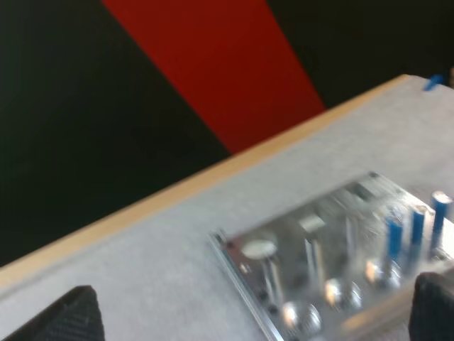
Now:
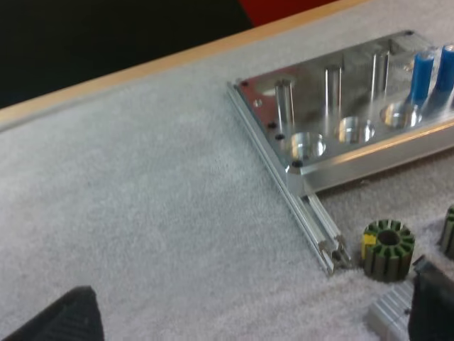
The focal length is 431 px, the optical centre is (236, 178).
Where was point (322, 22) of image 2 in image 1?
[287, 152]
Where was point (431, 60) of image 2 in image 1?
[399, 223]
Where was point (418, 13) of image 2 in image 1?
[373, 137]
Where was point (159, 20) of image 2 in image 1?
[130, 148]
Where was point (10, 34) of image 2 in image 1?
out of view
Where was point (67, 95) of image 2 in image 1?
[49, 255]
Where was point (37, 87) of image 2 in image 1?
[12, 227]
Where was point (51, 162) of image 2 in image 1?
out of view
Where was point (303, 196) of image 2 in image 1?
out of view
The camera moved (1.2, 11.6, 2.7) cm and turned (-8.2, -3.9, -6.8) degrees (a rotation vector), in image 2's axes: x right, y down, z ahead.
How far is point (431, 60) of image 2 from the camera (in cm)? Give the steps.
In image 1: (399, 223)
Lens distortion: small
Without the rotation = (399, 223) rotated by (8.2, 3.9, 6.8) degrees = (429, 183)
Disparity in y = 183 - 60 = 123 px
Pixels from centre = 183 - 178 = 5 px
Depth = (focal length · move down - pixels from centre · move ahead) / disparity = (431 · 11.6 - 5 · 2.7) / 123 = (4999.6 - 13.5) / 123 = 4986.1 / 123 = 40.5 cm
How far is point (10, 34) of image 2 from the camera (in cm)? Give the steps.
In image 1: out of view, so can't triangulate
Depth by eye ≈ 89.2 cm
